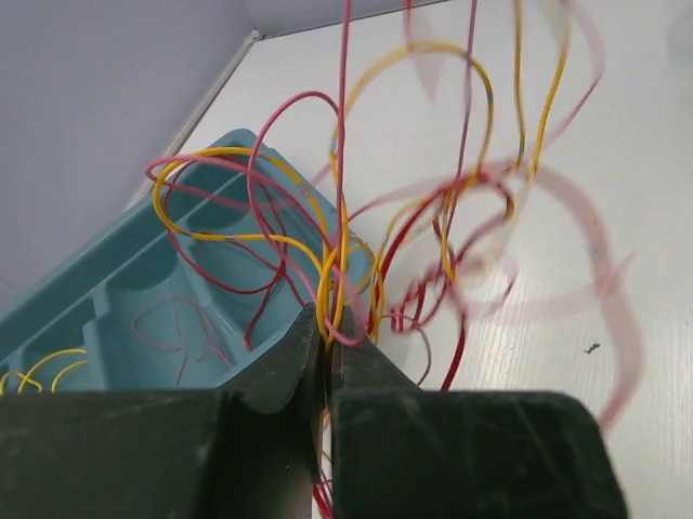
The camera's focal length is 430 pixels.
What's farther from the viewpoint: point (x=351, y=344) or point (x=461, y=310)?
point (x=461, y=310)
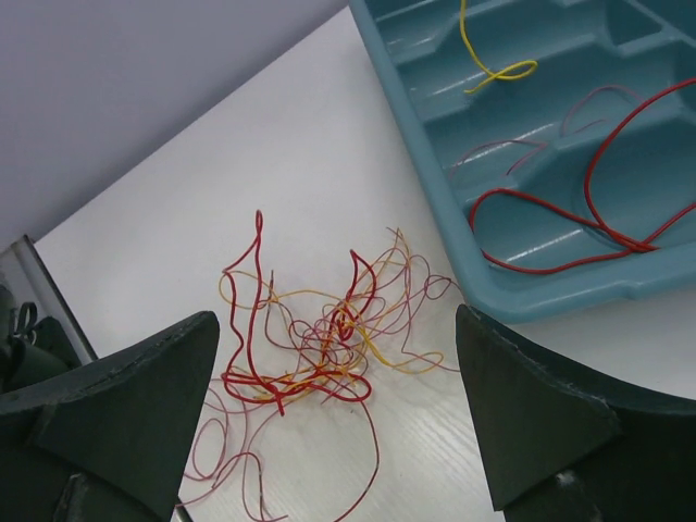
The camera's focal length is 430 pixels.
What's farther from the viewpoint: point (x=85, y=475) or point (x=618, y=214)?
point (x=618, y=214)
